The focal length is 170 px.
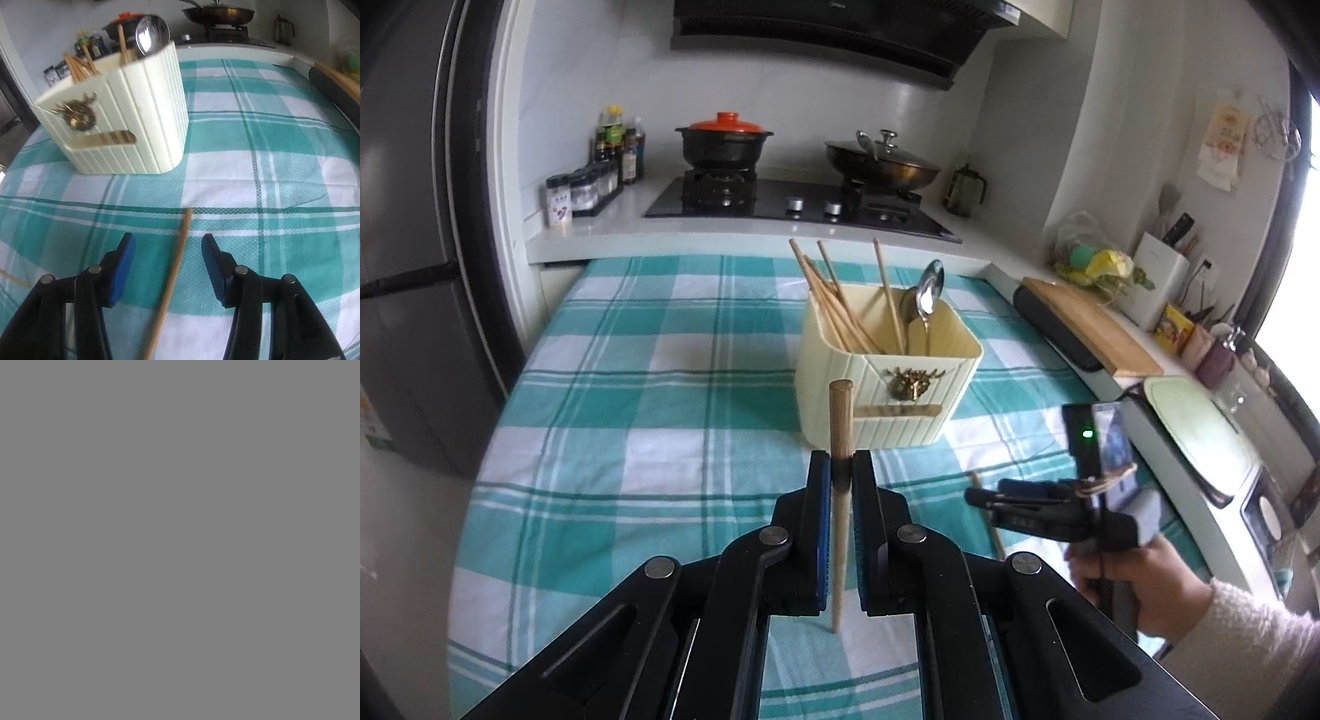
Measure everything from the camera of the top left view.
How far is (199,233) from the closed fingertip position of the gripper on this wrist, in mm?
35

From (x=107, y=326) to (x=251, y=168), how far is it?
22.0cm

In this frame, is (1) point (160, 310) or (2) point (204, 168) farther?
(2) point (204, 168)

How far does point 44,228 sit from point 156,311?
0.185m

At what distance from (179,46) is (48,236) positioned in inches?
24.71

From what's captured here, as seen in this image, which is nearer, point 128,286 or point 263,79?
point 128,286

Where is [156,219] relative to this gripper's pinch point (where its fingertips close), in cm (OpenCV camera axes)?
(-1.4, -0.7, 3.7)

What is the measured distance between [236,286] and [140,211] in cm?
12.5

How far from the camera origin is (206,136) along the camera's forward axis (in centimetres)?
22.4

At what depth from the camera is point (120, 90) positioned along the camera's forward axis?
0.363 feet

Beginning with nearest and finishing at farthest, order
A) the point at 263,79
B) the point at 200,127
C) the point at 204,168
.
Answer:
the point at 204,168
the point at 200,127
the point at 263,79

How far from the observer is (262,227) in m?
0.141

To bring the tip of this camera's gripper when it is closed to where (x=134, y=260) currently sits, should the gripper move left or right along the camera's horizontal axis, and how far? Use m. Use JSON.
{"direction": "left", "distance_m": 0.033}

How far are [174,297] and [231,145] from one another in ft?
0.598

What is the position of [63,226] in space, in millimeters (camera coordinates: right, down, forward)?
(-144, 57, 170)

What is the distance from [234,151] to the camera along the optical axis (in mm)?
200

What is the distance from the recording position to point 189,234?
149 millimetres

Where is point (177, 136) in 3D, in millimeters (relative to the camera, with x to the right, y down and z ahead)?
(-3, -47, 178)

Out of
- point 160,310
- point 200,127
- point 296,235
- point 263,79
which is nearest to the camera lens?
point 160,310

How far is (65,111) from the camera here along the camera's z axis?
126 mm

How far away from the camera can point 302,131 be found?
20.9cm

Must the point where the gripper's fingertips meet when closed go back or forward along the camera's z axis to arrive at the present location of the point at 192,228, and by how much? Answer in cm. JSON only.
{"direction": "forward", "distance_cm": 2.6}

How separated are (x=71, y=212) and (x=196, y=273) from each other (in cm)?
16.6

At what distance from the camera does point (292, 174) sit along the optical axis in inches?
6.63

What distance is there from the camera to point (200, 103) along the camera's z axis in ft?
0.915

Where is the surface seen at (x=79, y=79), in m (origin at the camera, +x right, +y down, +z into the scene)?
(-0.140, -0.150, 0.183)

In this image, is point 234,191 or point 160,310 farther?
point 234,191
